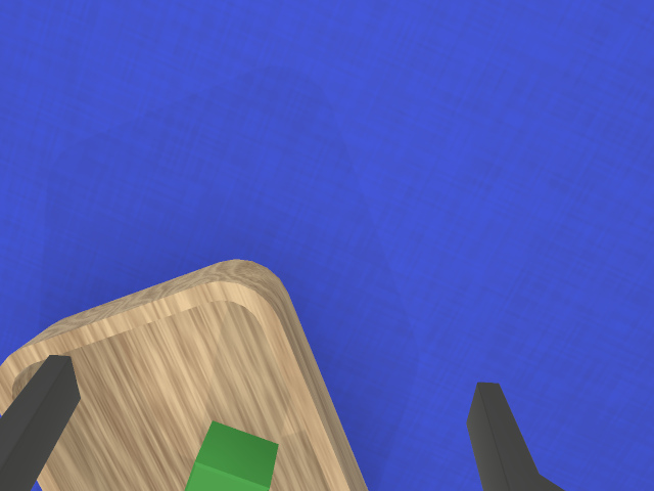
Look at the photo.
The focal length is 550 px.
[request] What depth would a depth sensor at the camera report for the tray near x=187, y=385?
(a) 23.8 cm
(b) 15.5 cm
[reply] a
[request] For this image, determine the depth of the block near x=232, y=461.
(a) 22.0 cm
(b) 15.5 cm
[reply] a
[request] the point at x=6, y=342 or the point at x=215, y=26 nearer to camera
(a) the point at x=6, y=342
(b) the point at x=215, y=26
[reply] b
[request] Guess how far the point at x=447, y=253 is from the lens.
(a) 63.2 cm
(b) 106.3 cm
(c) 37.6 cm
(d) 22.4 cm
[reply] d
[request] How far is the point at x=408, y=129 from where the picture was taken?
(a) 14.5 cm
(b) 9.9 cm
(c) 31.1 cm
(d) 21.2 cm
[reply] d
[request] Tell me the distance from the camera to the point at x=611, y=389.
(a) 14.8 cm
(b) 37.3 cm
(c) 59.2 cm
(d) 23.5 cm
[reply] d
